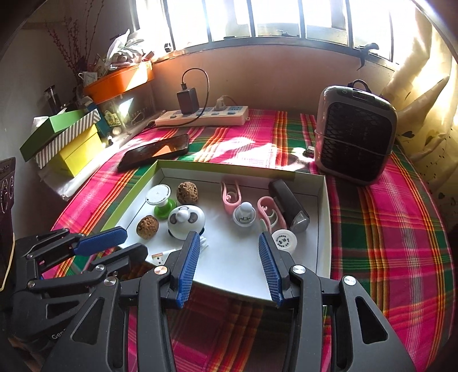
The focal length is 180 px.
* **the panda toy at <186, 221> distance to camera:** 0.188 m
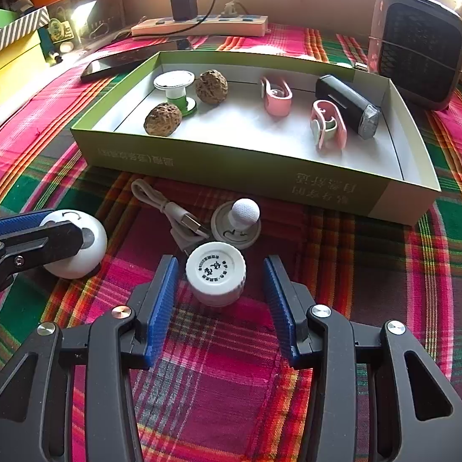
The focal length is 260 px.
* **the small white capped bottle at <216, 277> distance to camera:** 0.108 m
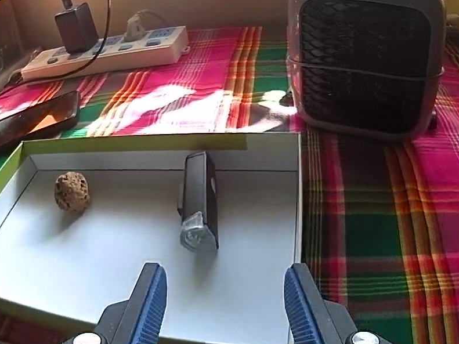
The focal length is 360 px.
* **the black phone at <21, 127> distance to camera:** 0.357 m
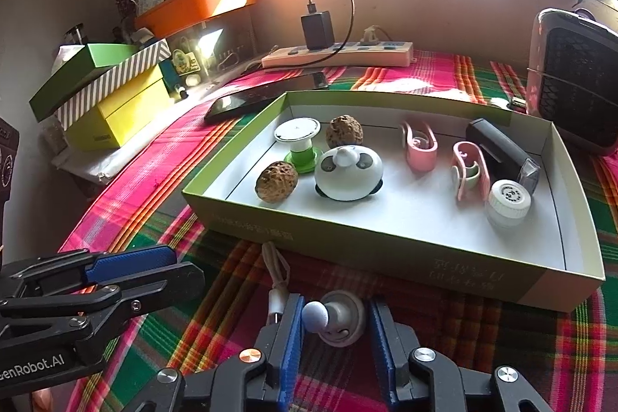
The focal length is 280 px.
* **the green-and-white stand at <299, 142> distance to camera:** 0.183 m
